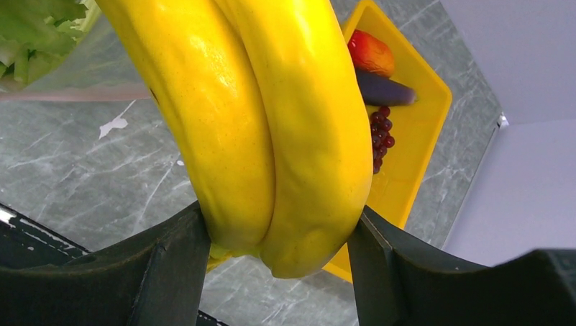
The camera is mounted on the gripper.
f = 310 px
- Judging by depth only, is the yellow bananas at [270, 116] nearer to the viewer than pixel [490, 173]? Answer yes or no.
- Yes
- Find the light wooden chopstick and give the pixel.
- Not in the image
